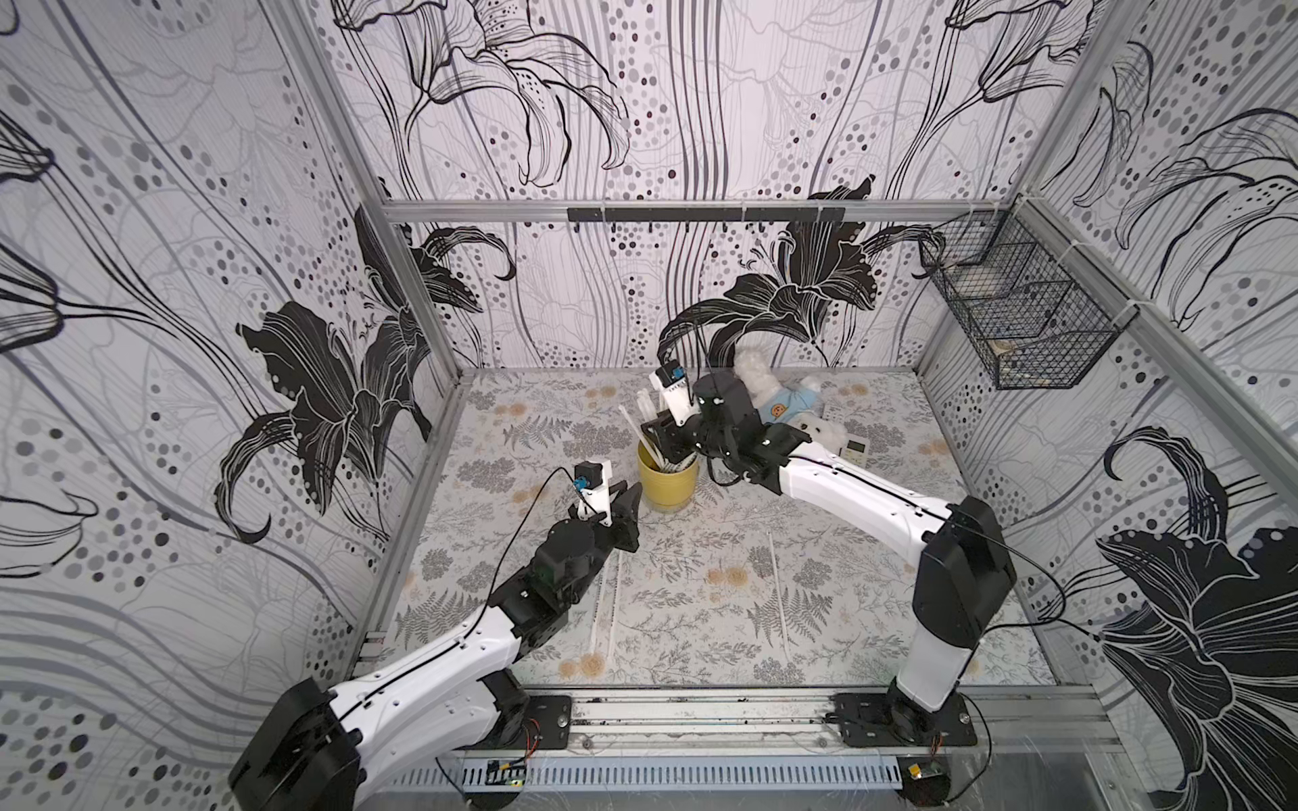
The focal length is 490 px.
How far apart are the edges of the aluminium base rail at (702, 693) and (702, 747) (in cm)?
7.2
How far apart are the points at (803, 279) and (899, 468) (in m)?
0.458
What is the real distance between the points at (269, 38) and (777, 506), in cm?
110.5
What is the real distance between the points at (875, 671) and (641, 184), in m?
0.936
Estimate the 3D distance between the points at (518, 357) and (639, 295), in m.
0.359
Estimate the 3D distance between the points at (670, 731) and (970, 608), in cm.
49.7
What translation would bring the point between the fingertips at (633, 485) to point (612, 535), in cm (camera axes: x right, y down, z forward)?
-2.4, 5.7, -9.4
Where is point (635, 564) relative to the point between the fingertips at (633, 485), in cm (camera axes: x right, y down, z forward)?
-0.4, 16.6, 13.2
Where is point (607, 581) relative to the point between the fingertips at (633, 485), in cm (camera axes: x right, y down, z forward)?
-5.5, 19.0, 11.0
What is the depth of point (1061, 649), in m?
0.843
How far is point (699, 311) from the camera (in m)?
1.151
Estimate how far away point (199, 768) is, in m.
0.607
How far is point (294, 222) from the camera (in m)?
0.736
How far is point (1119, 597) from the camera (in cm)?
73.5
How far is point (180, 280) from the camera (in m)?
0.562
